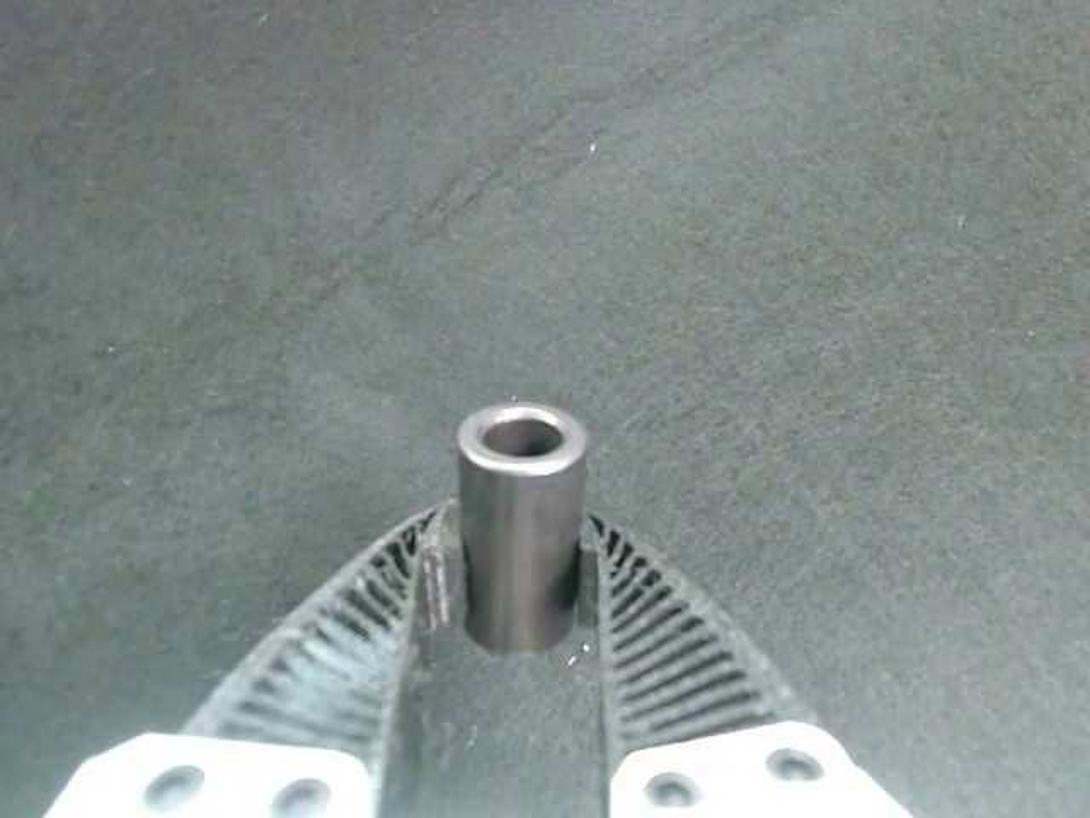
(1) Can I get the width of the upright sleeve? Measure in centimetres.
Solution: 1.8
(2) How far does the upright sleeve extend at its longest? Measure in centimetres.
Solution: 4.0
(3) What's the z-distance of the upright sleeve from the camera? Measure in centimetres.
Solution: 10.8
